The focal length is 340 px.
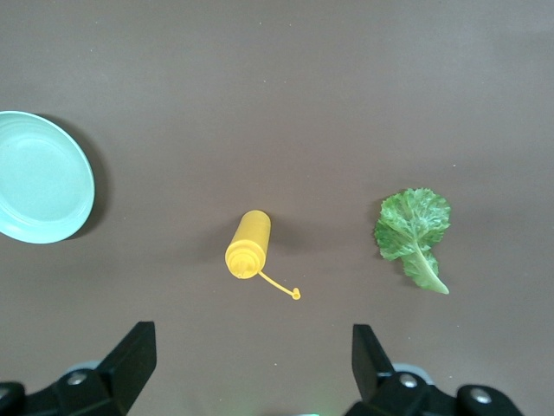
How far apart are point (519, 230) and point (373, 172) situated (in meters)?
0.255

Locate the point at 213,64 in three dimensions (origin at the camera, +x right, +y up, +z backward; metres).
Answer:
(-0.091, 0.201, -0.464)

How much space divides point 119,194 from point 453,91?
0.516 metres

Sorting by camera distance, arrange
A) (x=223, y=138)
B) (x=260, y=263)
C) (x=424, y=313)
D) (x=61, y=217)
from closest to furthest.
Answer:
(x=260, y=263)
(x=223, y=138)
(x=61, y=217)
(x=424, y=313)

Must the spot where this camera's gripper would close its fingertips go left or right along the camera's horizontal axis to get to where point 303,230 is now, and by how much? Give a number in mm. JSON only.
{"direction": "right", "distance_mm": 49}

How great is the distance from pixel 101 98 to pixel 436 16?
477 mm

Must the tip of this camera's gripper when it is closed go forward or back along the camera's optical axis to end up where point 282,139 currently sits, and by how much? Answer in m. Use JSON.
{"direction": "forward", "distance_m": 0.327}

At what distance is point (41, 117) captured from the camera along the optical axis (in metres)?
0.468

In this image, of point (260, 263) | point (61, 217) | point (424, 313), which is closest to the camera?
point (260, 263)

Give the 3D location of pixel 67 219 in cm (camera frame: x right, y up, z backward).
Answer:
(-33.7, -1.6, -53.0)

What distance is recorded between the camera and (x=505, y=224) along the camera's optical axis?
520mm

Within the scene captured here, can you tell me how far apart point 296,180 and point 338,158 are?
7.1 centimetres

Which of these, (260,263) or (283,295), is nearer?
(260,263)

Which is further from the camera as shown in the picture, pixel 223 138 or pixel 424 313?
pixel 424 313

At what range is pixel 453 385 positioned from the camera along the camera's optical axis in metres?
0.610

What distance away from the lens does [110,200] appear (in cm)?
52.4

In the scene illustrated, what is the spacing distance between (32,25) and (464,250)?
71.5cm

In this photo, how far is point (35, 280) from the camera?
56.7 centimetres

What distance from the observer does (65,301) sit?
22.73 inches

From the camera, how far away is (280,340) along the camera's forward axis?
59.0 cm

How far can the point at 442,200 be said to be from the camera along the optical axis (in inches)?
19.95

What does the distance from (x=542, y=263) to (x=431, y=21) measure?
0.416 metres

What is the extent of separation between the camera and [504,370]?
0.598 m

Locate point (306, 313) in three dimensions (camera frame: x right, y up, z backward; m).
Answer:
(0.048, -0.178, -0.574)

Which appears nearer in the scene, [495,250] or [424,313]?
[495,250]

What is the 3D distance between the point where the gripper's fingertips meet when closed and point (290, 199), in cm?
36.2

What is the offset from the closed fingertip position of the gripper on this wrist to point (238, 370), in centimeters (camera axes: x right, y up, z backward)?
(-6.4, -23.5, -44.7)
